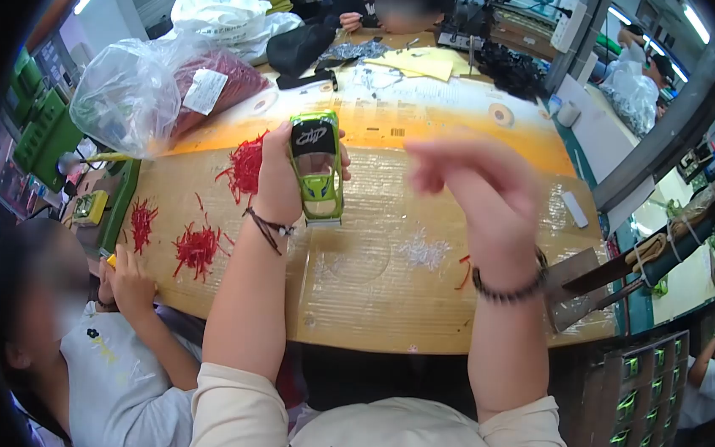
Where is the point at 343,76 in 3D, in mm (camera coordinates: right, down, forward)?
(-39, -344, 537)

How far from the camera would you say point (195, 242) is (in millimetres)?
368

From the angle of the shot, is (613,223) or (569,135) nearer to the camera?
(613,223)

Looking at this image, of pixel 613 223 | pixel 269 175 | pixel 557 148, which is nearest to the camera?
pixel 269 175

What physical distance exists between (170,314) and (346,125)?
65.9 cm

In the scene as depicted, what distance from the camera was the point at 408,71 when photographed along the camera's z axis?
0.531m

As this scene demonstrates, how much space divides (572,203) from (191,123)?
0.793 meters

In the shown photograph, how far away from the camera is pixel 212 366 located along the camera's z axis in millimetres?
247

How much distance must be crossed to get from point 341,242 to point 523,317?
24.9 centimetres

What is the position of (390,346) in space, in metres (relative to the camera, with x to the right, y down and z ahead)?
(0.040, 0.152, 0.296)

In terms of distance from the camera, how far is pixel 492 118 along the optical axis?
1.514 ft

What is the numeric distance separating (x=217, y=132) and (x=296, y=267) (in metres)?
0.376

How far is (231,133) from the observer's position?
48.6 centimetres

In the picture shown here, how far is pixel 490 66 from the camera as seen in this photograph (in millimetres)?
527

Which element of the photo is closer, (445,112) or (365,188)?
(365,188)

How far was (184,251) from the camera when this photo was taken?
363 millimetres

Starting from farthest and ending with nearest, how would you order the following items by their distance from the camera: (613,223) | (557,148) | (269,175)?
(557,148)
(613,223)
(269,175)

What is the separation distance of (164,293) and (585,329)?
695 millimetres

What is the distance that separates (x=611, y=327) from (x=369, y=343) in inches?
16.69

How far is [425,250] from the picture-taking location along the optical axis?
342mm

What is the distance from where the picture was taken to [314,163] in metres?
0.308

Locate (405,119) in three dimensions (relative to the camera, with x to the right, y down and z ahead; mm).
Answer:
(88, -198, 458)
